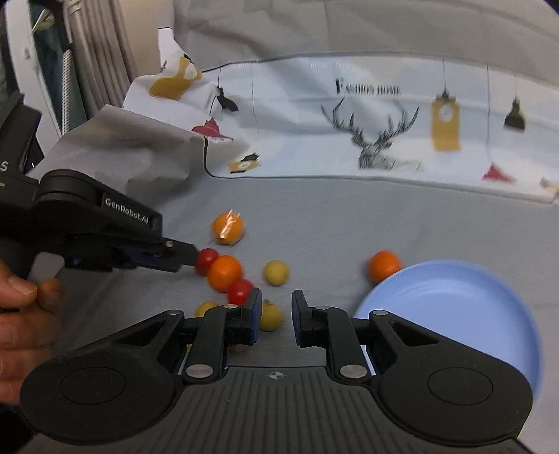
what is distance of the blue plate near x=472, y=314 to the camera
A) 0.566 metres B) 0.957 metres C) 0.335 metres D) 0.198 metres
D
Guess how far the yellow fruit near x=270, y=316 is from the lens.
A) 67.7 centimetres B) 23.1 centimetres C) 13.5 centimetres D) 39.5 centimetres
B
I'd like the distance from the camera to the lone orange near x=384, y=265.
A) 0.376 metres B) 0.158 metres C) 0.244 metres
C
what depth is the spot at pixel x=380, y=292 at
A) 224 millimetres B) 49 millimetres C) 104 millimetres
A
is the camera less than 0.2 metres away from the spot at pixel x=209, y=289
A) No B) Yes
A
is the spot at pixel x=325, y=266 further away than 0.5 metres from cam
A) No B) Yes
A
